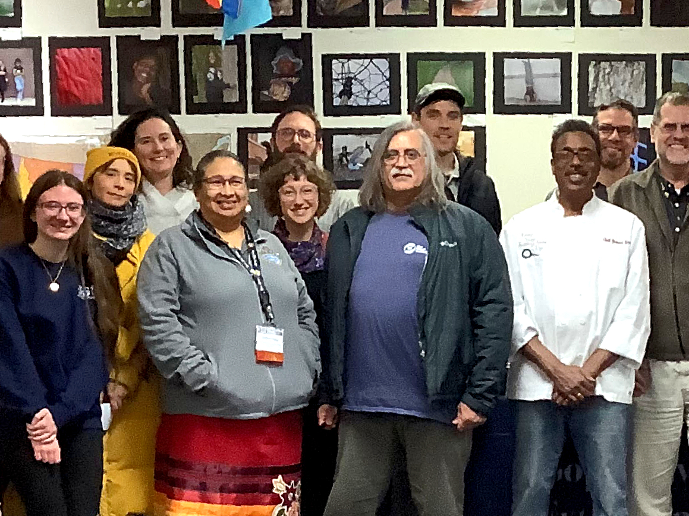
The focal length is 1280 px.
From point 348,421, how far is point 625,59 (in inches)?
134

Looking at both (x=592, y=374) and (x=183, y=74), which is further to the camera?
(x=183, y=74)

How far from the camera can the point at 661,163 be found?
4.19 meters

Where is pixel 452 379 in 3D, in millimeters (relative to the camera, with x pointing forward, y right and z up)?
(3890, 328, -369)

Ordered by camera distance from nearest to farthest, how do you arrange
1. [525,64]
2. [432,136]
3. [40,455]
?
[40,455] → [432,136] → [525,64]

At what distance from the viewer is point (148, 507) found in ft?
13.2

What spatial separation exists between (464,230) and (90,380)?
121 centimetres

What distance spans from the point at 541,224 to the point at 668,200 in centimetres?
44

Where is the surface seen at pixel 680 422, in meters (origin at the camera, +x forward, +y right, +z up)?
(4.12, 1.10, -0.54)

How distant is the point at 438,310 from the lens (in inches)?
153

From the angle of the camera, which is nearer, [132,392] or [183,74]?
[132,392]

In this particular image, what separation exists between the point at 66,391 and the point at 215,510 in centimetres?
57

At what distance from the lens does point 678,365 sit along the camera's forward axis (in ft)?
13.5

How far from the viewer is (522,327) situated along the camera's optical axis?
405 centimetres

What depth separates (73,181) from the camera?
3.76m

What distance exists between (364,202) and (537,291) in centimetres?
62

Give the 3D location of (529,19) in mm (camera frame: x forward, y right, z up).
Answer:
(6729, 973, 1250)

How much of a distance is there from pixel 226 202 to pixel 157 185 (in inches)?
24.7

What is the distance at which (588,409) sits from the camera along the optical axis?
4.01m

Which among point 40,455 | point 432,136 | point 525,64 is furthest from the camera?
point 525,64

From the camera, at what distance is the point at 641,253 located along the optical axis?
4029 millimetres

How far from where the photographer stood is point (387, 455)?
402 centimetres

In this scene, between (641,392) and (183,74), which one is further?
(183,74)
